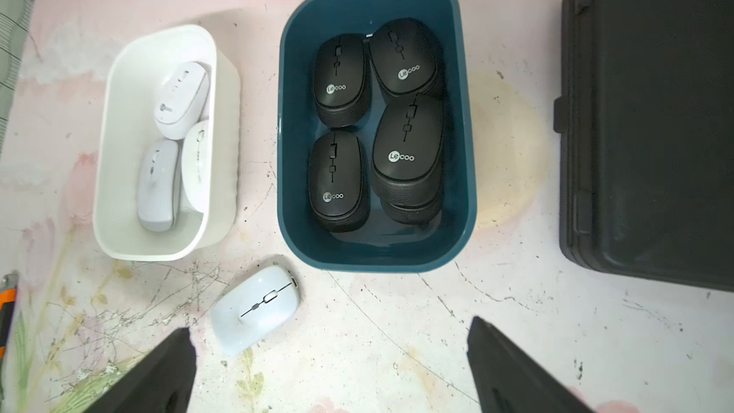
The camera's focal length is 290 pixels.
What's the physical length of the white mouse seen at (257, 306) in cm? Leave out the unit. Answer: 10.5
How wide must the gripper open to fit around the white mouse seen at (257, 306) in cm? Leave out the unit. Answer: 5.6
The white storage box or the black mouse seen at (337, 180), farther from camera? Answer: white storage box
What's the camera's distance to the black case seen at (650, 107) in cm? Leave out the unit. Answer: 18.9
